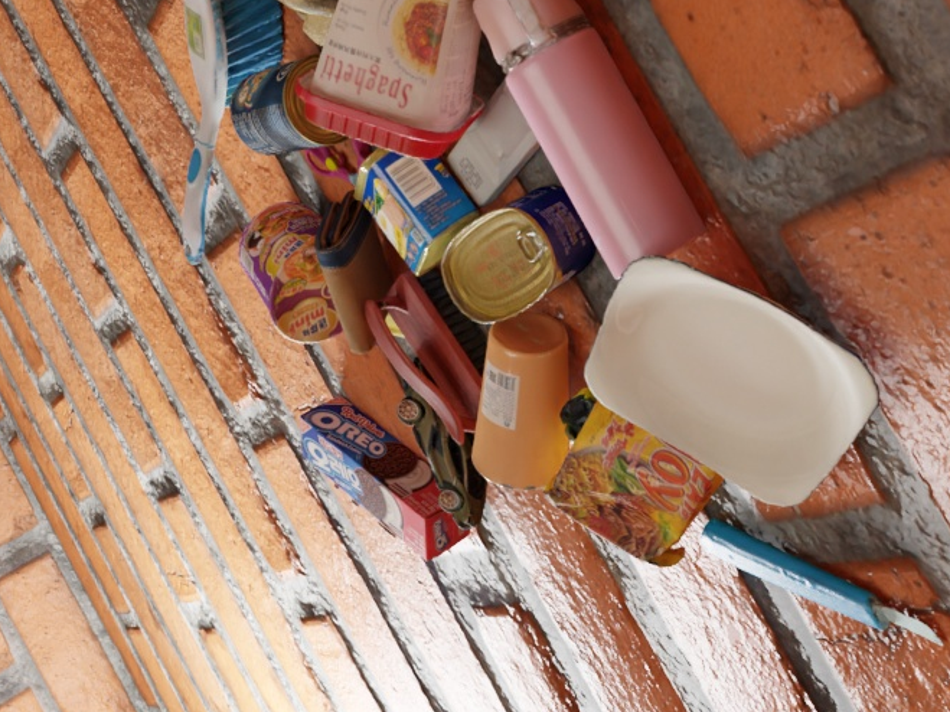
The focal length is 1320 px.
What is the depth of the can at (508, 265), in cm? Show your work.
Edge pixels: (448, 294), (579, 217)
True size parallel to the image plane ≈ 11.0 cm
Size in the image = √((579 − 448)² + (294 − 217)²) = 152 px
Depth = focal length × true size ÷ size in the image = 1320 × 11.0 ÷ 152 = 95.5 cm
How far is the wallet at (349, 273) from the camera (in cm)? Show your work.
Edge pixels: (327, 210), (374, 343)
True size parallel to the image plane ≈ 12.0 cm
Size in the image = √((374 − 327)² + (343 − 210)²) = 141 px
Depth = focal length × true size ÷ size in the image = 1320 × 12.0 ÷ 141 = 112.3 cm
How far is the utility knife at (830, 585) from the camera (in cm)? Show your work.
Edge pixels: (703, 531), (942, 644)
True size parallel to the image plane ≈ 17.4 cm
Size in the image = √((942 − 703)² + (644 − 531)²) = 264 px
Depth = focal length × true size ÷ size in the image = 1320 × 17.4 ÷ 264 = 87.0 cm
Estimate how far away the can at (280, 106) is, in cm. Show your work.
Edge pixels: (230, 102), (344, 138)
True size parallel to the image plane ≈ 10.0 cm
Size in the image = √((344 − 230)² + (138 − 102)²) = 120 px
Depth = focal length × true size ÷ size in the image = 1320 × 10.0 ÷ 120 = 110.0 cm
